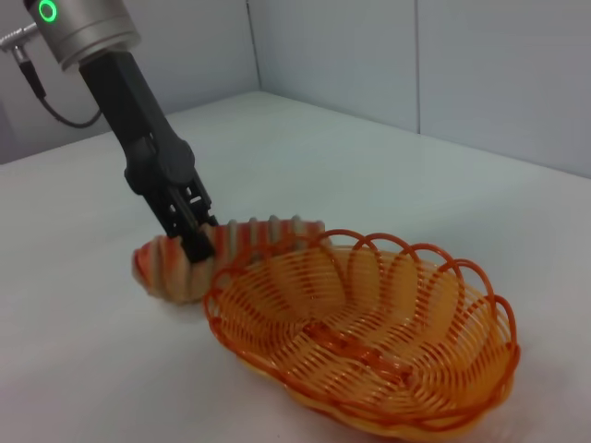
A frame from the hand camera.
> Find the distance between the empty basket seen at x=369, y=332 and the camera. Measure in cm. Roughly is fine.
34 centimeters
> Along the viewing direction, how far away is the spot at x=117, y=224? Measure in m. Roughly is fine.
0.56 meters
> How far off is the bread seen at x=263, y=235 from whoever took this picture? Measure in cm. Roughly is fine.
40 centimeters
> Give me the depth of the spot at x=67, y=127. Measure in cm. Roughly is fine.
85 centimeters
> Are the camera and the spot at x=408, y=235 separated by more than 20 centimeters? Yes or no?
Yes
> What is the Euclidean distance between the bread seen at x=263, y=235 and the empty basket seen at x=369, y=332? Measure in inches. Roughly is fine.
4 inches
